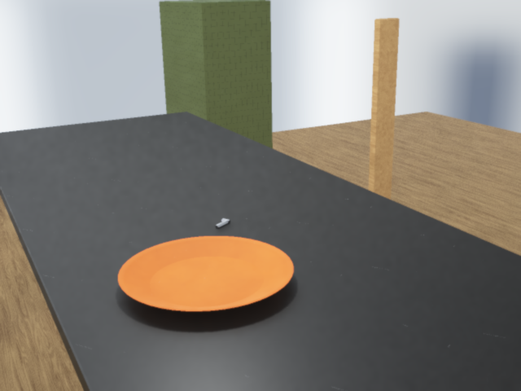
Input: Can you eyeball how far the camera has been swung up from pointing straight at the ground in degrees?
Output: 72°
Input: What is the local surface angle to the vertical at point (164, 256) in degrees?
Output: 67°
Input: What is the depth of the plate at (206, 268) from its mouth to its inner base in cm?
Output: 1.7 cm
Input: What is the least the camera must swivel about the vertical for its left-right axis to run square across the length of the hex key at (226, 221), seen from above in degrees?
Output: 34°
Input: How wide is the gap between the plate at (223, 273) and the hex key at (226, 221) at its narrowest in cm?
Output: 8.6 cm
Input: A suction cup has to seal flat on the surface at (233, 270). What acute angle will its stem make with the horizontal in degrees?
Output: 90°
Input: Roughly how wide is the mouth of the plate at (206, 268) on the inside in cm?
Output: 24.3 cm
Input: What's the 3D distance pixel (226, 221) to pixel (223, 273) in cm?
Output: 21.3 cm
